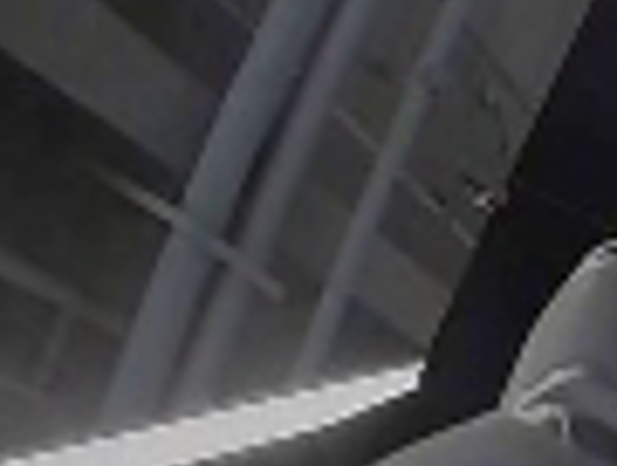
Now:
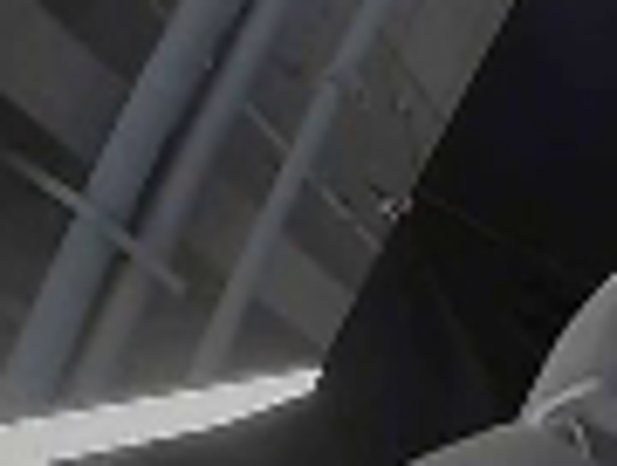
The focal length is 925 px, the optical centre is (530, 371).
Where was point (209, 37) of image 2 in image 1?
[297, 44]
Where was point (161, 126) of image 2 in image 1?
[254, 135]
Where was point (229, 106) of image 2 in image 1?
[321, 110]
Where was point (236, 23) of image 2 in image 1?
[323, 28]
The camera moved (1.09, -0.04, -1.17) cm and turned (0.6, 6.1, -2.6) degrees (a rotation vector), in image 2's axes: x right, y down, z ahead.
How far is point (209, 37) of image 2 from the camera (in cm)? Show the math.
In image 1: (297, 44)
Lens distortion: too large to triangulate
Estimated depth ≈ 247.1 cm
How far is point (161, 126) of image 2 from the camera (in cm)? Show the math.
In image 1: (254, 135)
Lens distortion: too large to triangulate
Estimated depth ≈ 243.8 cm
